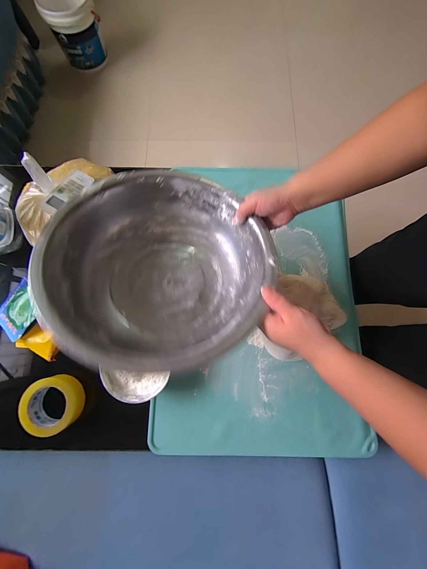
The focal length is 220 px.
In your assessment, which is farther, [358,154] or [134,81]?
[134,81]

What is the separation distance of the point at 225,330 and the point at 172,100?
1.85m

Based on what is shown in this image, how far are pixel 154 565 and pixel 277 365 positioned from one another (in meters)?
0.48

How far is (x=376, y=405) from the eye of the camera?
241 millimetres

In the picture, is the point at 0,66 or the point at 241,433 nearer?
the point at 241,433

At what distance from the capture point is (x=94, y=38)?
1.23m

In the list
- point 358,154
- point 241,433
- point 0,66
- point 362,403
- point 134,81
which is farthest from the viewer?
point 134,81

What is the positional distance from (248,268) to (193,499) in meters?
0.54

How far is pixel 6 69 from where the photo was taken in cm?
107.9

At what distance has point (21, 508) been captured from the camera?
1.643ft

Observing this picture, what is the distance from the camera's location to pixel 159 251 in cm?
45.4

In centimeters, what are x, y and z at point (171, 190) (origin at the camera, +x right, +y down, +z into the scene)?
(-7.9, -17.7, 42.5)

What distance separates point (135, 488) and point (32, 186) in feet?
2.51

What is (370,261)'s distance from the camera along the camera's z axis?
0.56m

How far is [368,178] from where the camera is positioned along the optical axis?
0.32 metres

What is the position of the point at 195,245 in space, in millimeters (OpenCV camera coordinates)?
(-38, -81, 465)

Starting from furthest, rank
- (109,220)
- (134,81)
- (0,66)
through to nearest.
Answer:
(134,81) > (0,66) > (109,220)

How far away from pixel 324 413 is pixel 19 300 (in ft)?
2.43

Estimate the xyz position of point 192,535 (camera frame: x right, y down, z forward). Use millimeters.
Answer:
(-45, 549, 490)

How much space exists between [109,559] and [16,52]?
6.546 ft

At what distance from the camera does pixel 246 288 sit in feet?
1.27

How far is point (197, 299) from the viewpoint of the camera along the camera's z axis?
41.3 cm

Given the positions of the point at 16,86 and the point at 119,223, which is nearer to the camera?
the point at 119,223
